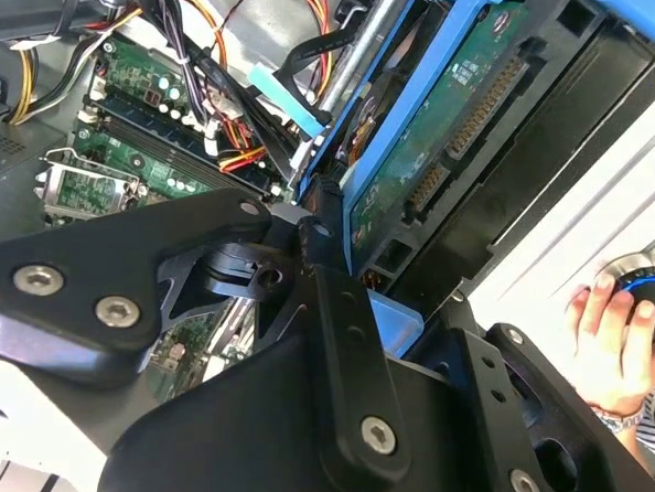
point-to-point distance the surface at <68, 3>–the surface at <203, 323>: 29.1 centimeters
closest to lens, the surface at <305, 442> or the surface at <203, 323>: the surface at <305, 442>
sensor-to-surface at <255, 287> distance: 10.6 centimeters
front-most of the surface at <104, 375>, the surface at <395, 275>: the surface at <104, 375>
